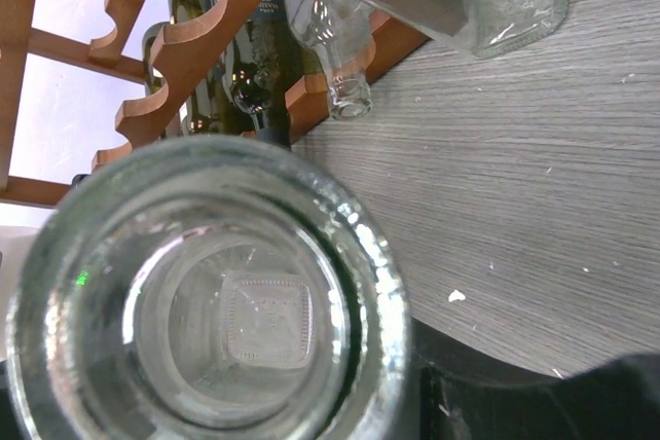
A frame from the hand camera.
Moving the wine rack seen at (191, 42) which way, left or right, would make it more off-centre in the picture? Left.
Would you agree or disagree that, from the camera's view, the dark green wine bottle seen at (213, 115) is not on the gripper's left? Disagree.
